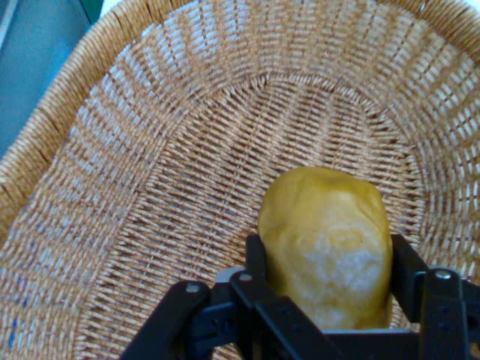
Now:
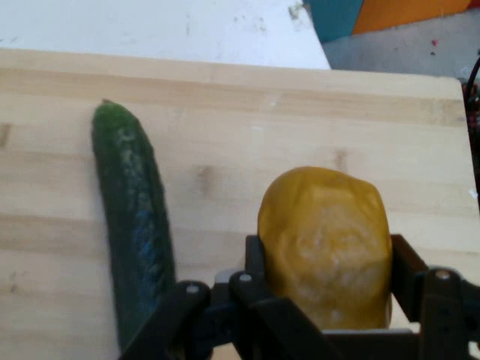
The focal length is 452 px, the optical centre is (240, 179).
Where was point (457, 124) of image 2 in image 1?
out of view
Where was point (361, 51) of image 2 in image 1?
out of view
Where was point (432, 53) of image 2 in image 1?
out of view
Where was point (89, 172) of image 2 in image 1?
out of view
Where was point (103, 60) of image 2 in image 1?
out of view
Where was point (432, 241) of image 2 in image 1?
out of view
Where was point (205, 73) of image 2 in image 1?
out of view
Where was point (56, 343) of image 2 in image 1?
out of view
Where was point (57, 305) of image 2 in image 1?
out of view
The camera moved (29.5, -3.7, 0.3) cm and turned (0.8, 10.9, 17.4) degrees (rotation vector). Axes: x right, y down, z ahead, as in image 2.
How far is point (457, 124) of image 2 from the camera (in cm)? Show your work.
Same point in image 1: out of view, so can't triangulate
Depth by eye ≈ 33.8 cm
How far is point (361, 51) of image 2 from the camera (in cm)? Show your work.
Same point in image 1: out of view, so can't triangulate
Depth by eye ≈ 130.5 cm
